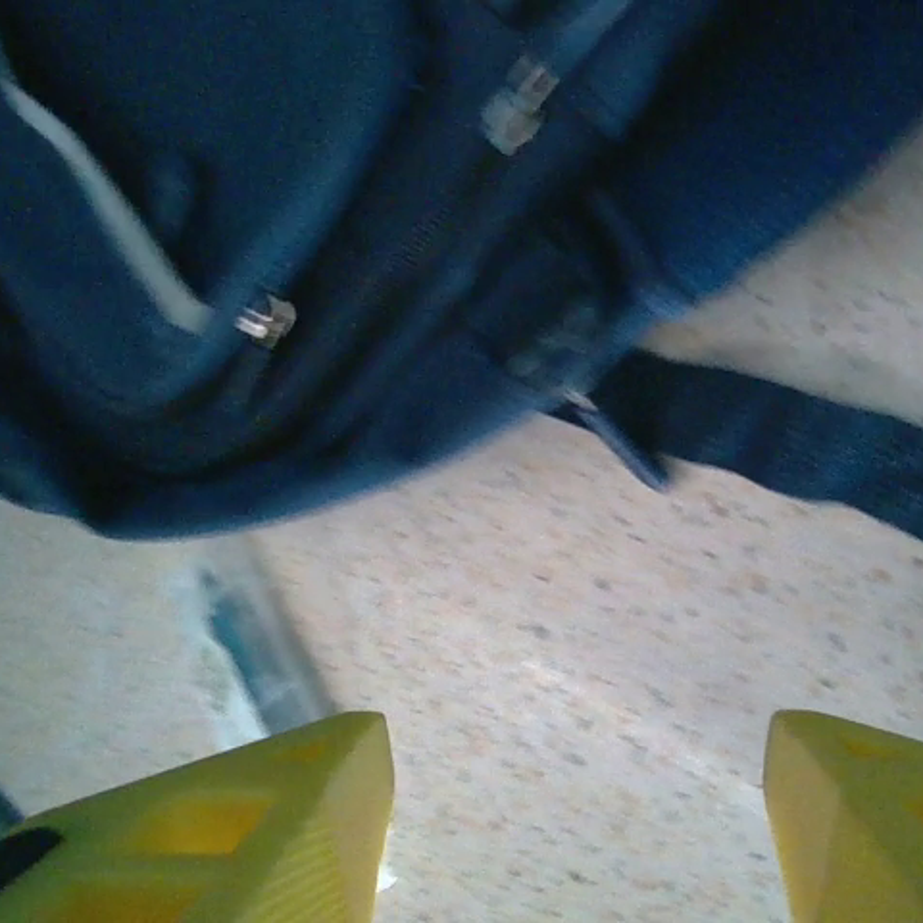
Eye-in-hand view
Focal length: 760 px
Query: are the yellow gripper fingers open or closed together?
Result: open, with a gap between them
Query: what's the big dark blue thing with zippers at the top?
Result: it looks like a dark blue backpack.
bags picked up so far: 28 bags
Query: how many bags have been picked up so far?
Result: 28 bags have been picked up so far.
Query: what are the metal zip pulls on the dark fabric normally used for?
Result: opening and closing zippers
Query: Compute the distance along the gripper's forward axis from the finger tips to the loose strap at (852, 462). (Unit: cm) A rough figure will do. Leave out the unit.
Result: 9
